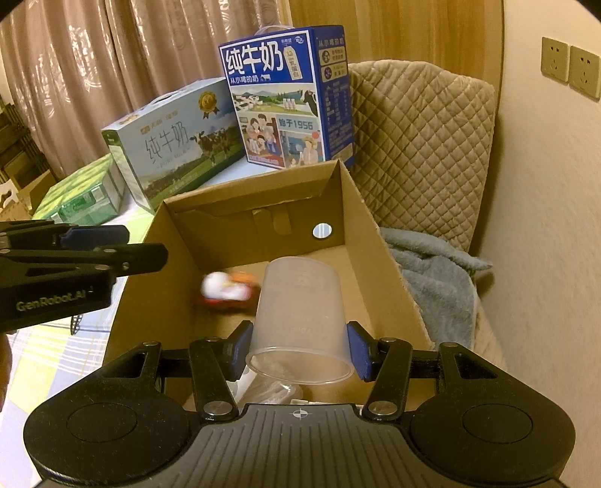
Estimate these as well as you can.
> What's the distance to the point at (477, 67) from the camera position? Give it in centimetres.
44cm
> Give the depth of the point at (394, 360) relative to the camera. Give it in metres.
0.08m
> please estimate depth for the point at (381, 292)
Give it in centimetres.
23cm
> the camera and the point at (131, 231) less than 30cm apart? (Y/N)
N
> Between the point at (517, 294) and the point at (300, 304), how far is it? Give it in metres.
0.73m
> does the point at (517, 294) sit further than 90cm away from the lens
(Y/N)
N
